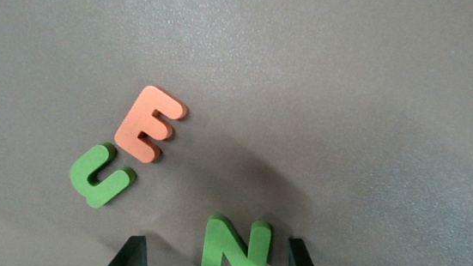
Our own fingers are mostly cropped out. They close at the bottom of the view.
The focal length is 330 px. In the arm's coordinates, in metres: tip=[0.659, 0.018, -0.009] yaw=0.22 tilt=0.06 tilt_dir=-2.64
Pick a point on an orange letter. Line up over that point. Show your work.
Orange letter: pixel (142, 123)
Where the gripper would land: (216, 261)
Offset right in the image ≈ -0.029 m
Offset up in the image ≈ 0.070 m
Image right, in the arm's axes = (cos(yaw), sin(yaw)) = (cos(0.22), sin(0.22)) = (0.976, 0.218)
Image up, in the arm's axes = (-sin(yaw), cos(yaw)) = (-0.218, 0.976)
Move = offset right × image right + offset up × image up = -0.029 × (0.976, 0.218) + 0.070 × (-0.218, 0.976) = (-0.044, 0.062) m
Target = tip + move = (0.659, 0.018) + (-0.044, 0.062) = (0.615, 0.080) m
Distance to move = √((-0.044)² + 0.062²) = 0.076 m
Lined up before moving (within 0.02 m)? 0.076 ≥ 0.02, so no
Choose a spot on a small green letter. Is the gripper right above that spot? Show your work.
Small green letter: pixel (221, 239)
Where the gripper would land: (216, 261)
Offset right in the image ≈ 0.004 m
Offset up in the image ≈ 0.018 m
Image right, in the arm's axes = (cos(yaw), sin(yaw)) = (cos(0.22), sin(0.22)) = (0.976, 0.218)
Image up, in the arm's axes = (-sin(yaw), cos(yaw)) = (-0.218, 0.976)
Move = offset right × image right + offset up × image up = 0.004 × (0.976, 0.218) + 0.018 × (-0.218, 0.976) = (0.000, 0.018) m
Target = tip + move = (0.659, 0.018) + (0.000, 0.018) = (0.659, 0.036) m
Distance to move = √(0.000² + 0.018²) = 0.018 m
Lined up (within 0.02 m)? 0.018 < 0.02, so yes
